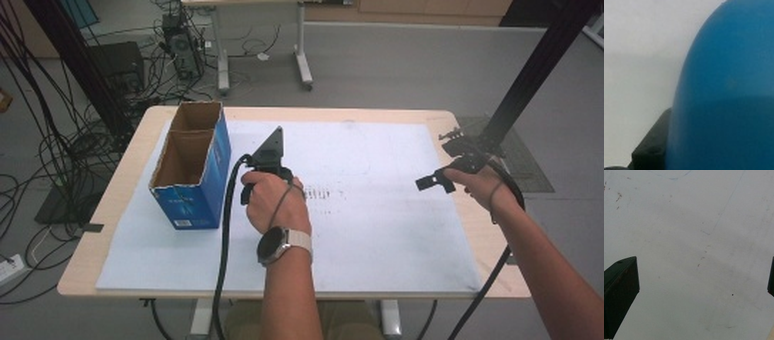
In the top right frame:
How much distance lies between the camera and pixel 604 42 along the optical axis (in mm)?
223

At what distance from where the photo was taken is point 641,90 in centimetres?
22.6

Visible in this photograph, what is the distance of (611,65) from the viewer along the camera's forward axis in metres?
0.23

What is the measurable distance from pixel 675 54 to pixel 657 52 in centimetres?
1.3

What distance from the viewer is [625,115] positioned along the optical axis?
233 mm

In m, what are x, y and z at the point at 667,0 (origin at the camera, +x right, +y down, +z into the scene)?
(-0.013, -0.058, 0.209)

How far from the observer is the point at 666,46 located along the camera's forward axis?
0.708ft

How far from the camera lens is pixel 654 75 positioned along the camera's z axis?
222mm

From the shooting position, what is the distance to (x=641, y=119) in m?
0.23

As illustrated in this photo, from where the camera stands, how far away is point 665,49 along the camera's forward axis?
216 mm

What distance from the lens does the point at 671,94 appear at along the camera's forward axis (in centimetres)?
22.3

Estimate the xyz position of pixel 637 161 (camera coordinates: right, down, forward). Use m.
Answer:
(-0.014, 0.021, 0.082)

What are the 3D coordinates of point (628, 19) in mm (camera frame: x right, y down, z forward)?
(-41, -46, 216)
